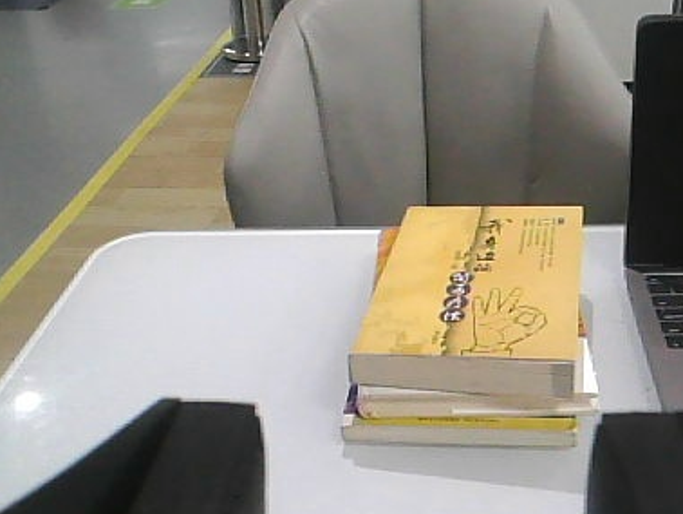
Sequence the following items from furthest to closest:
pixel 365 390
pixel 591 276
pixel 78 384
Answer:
1. pixel 591 276
2. pixel 78 384
3. pixel 365 390

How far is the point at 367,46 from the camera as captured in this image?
1056 mm

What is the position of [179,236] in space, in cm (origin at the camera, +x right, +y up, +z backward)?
(-15.1, 2.0, -85.7)

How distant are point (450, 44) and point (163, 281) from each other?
48.1 cm

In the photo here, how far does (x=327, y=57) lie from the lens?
1047 millimetres

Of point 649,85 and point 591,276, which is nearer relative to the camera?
point 649,85

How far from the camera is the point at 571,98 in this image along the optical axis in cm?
100.0

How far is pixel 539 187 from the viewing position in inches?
41.61

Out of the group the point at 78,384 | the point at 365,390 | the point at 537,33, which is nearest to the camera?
the point at 365,390

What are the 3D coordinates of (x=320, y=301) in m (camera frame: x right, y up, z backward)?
(-0.017, -0.037, -0.739)

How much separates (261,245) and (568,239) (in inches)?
11.86

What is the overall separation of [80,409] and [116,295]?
0.490 ft

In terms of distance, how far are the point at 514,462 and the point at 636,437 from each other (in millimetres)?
478

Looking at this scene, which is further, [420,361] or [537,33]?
[537,33]

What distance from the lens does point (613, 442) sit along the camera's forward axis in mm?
98

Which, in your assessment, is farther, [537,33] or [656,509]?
[537,33]

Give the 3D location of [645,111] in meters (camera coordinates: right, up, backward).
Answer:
(0.239, 0.115, -0.679)

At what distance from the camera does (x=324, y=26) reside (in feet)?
3.431

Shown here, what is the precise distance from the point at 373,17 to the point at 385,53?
0.044 meters

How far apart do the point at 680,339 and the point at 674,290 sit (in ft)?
0.226

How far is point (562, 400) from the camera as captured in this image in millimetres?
555

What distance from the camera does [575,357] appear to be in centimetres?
53.3

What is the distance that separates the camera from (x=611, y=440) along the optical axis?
0.098 m
